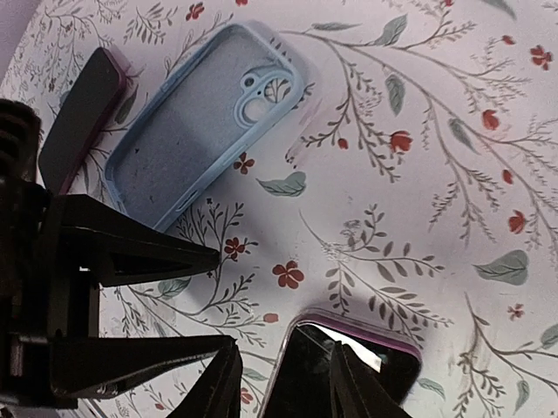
which one is more distant the spot at (210, 119) or the spot at (513, 191)
Answer in JSON.
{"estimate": "spot at (210, 119)"}
which one is more distant the spot at (470, 305) or the spot at (130, 202)
Answer in JSON.
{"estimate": "spot at (130, 202)"}
which one is more distant the spot at (140, 219) or the spot at (485, 149)
Answer in JSON.
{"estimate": "spot at (140, 219)"}
How far off is the spot at (417, 287) from whoever took this picture? Answer in cm. Answer in JSON.
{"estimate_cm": 13.9}
